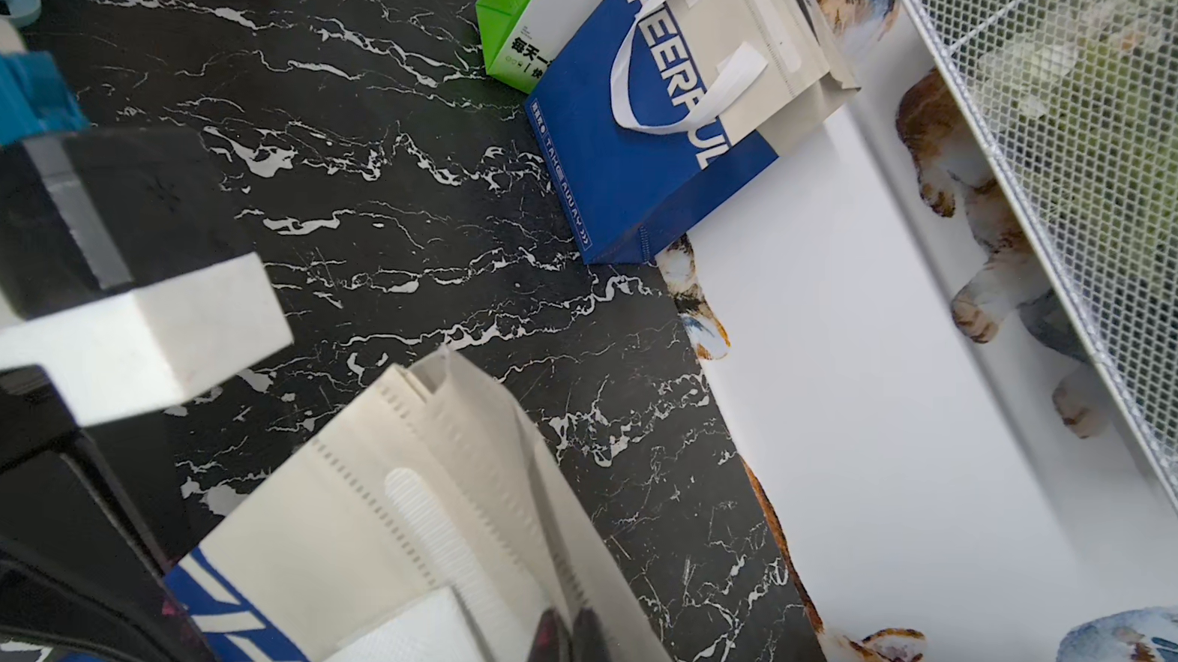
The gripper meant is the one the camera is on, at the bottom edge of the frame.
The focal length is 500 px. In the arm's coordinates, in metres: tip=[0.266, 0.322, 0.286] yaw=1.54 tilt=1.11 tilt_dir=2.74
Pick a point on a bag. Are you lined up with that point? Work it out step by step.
Bag: pixel (697, 75)
Spot straight below the gripper: (292, 648)
Offset right in the picture ≈ 0.176 m
Offset up in the picture ≈ 0.405 m
Picture right, in the arm's axes = (cos(yaw), sin(yaw)) = (cos(1.54), sin(1.54)) = (0.031, 1.000)
Picture up, in the arm's axes = (-sin(yaw), cos(yaw)) = (-1.000, 0.031)
Move = offset right × picture right + offset up × picture up = 0.176 × (0.031, 1.000) + 0.405 × (-1.000, 0.031) = (-0.400, 0.189) m
Target = tip + move = (0.266, 0.322) + (-0.400, 0.189) = (-0.134, 0.511) m
Length of the move = √((-0.400)² + 0.189²) = 0.442 m
Lined up (within 0.02 m)? 0.442 ≥ 0.02, so no
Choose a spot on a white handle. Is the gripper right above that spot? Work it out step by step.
White handle: pixel (742, 69)
Spot straight below the gripper: (292, 648)
Offset right in the picture ≈ 0.184 m
Offset up in the picture ≈ 0.376 m
Picture right, in the arm's axes = (cos(yaw), sin(yaw)) = (cos(1.54), sin(1.54)) = (0.031, 1.000)
Picture up, in the arm's axes = (-sin(yaw), cos(yaw)) = (-1.000, 0.031)
Move = offset right × picture right + offset up × picture up = 0.184 × (0.031, 1.000) + 0.376 × (-1.000, 0.031) = (-0.370, 0.196) m
Target = tip + move = (0.266, 0.322) + (-0.370, 0.196) = (-0.104, 0.518) m
Length of the move = √((-0.370)² + 0.196²) = 0.419 m
Lined up (within 0.02 m)? 0.419 ≥ 0.02, so no
